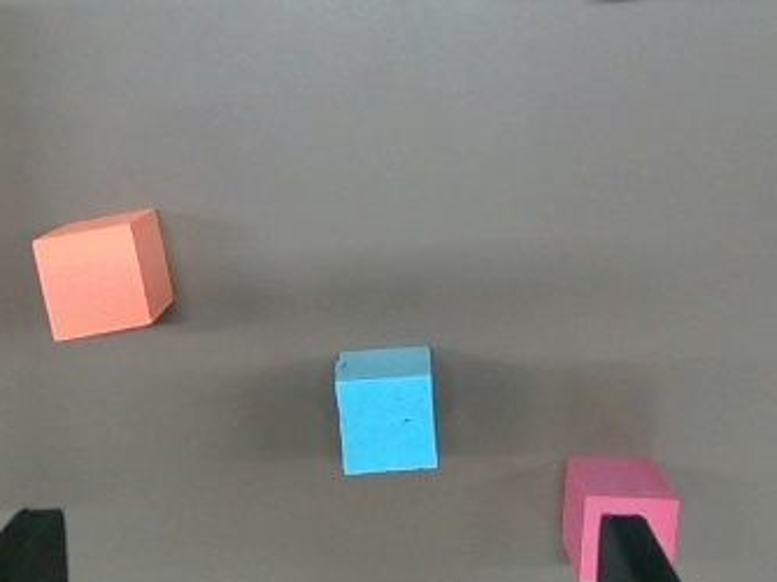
fingertip plane to the block at x=103, y=266	36.4 cm.
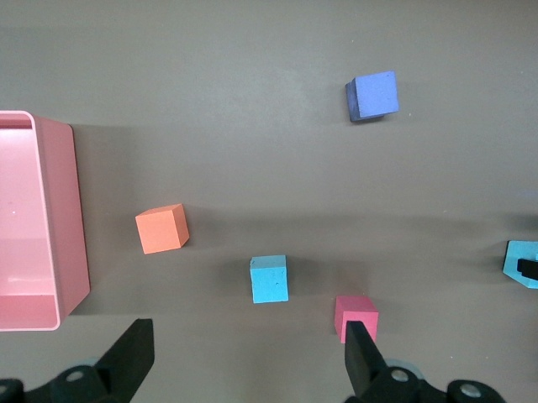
fingertip plane to the block at x=163, y=231	34.2 cm.
